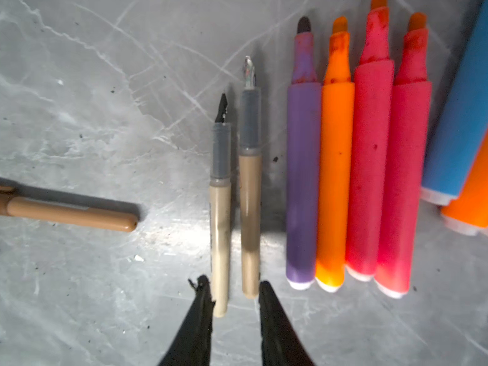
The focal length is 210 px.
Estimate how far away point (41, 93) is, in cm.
12.1
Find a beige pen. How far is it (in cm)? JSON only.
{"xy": [221, 129], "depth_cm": 10.4}
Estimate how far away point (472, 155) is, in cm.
8.7
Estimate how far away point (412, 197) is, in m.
0.093
